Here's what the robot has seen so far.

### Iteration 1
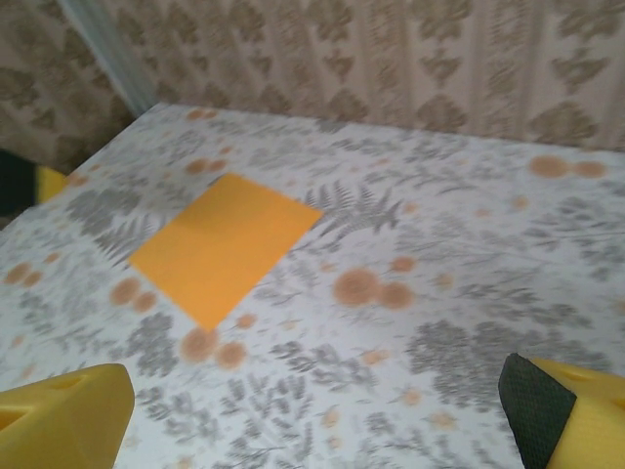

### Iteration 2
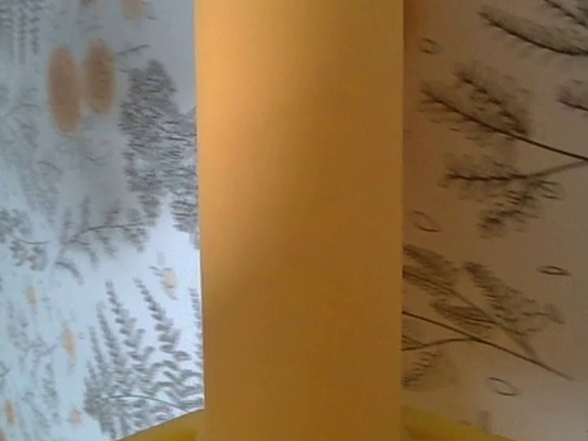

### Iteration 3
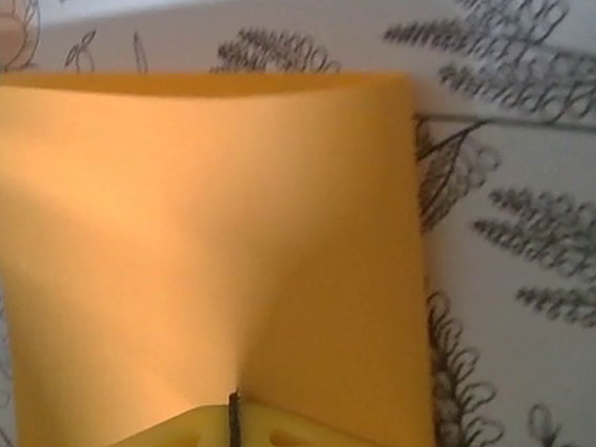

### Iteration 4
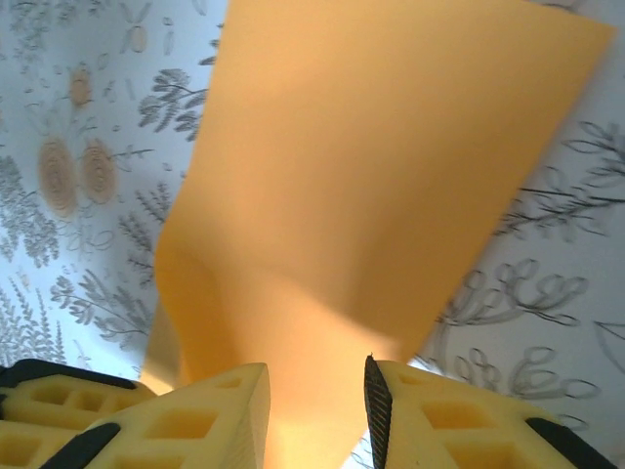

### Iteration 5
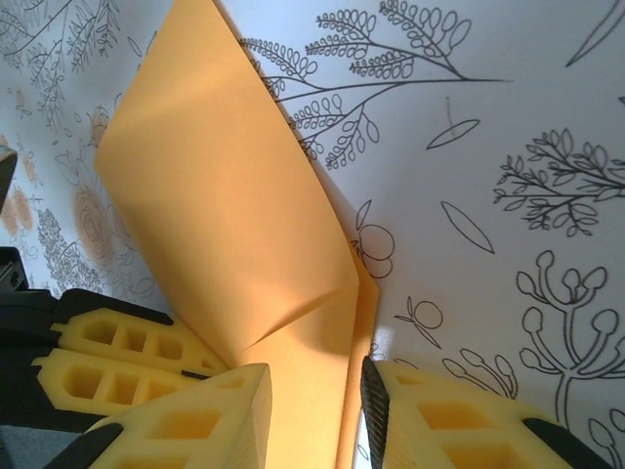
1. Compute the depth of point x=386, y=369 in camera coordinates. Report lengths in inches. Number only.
3.3
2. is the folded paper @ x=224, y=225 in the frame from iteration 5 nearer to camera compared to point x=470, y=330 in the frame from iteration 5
nope
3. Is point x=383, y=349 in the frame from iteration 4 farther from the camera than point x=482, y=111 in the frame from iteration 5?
yep
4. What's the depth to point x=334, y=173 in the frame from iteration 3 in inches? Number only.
3.0
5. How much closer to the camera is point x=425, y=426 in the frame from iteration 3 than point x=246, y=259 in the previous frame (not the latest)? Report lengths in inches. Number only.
1.9
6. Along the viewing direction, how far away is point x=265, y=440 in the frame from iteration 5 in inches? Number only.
3.4
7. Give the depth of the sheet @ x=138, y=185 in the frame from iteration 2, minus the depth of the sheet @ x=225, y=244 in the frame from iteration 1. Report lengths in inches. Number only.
-10.2
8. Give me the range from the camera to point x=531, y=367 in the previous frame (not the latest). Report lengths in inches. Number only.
3.4
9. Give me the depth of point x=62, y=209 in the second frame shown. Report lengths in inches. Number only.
11.7
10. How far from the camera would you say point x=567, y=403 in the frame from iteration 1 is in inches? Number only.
2.9
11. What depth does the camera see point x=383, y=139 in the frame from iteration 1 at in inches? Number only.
21.5
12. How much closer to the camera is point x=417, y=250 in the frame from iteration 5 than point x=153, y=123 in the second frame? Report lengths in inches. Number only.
5.1
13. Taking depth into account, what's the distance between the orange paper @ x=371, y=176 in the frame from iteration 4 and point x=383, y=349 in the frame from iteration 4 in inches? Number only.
1.9
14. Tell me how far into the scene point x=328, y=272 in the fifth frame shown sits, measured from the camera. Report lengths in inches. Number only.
4.0
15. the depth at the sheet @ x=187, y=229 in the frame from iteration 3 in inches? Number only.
3.7
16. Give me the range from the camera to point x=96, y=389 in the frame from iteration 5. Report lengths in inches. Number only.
4.7
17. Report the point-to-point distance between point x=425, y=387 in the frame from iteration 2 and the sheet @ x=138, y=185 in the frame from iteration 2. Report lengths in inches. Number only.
5.5
